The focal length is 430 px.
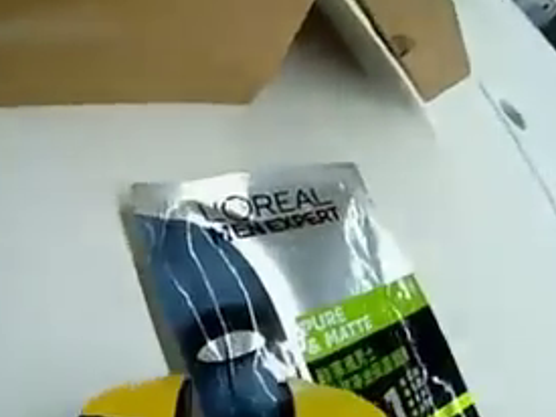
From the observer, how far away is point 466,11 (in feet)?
1.760

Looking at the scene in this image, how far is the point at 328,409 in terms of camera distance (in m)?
0.091

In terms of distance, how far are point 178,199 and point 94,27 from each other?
74 mm

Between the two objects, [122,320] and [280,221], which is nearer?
[122,320]

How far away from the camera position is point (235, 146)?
19.4 cm

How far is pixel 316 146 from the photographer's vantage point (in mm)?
218

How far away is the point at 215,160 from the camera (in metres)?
0.184

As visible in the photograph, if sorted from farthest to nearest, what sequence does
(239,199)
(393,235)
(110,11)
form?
1. (393,235)
2. (239,199)
3. (110,11)

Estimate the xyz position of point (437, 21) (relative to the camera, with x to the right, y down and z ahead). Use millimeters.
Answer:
(84, -93, 193)

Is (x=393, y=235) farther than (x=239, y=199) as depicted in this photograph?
Yes

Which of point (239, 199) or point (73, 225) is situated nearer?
point (73, 225)

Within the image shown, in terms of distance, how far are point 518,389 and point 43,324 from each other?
234 millimetres

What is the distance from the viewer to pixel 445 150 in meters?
0.278

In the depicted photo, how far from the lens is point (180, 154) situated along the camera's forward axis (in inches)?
7.00

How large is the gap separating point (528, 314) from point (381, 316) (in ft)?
0.431

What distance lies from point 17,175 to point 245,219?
3.61 inches

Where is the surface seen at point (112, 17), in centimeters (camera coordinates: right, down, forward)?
(-5.8, -6.8, 13.3)

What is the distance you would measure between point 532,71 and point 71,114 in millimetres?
636

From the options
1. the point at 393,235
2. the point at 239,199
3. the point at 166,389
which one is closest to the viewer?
the point at 166,389

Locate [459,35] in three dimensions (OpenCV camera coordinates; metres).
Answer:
(0.103, -0.093, 0.209)

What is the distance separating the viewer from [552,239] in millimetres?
299

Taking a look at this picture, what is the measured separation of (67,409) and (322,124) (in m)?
0.184

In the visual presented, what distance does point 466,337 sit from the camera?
0.199 meters
